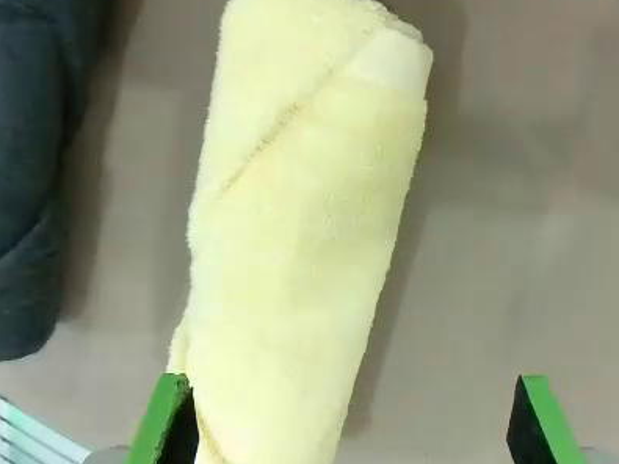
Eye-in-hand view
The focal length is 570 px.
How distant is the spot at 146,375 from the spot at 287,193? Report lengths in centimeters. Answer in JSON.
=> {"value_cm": 17.9}
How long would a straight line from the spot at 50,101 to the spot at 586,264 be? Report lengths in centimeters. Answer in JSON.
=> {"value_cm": 24.9}
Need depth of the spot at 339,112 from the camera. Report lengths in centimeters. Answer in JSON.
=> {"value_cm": 17.8}
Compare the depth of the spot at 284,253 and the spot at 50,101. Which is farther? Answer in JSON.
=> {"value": "spot at 50,101"}
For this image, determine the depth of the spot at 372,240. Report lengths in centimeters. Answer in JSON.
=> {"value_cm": 20.3}
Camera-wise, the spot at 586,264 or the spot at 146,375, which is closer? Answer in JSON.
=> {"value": "spot at 586,264"}
